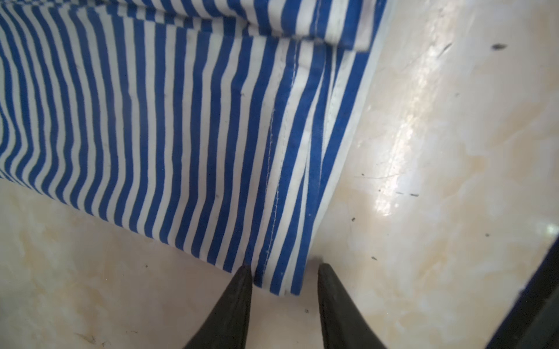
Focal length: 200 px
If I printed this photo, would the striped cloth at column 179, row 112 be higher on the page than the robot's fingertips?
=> yes
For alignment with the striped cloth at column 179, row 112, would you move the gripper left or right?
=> left
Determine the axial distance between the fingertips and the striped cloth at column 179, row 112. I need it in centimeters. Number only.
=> 3.2
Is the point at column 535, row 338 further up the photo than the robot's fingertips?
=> no
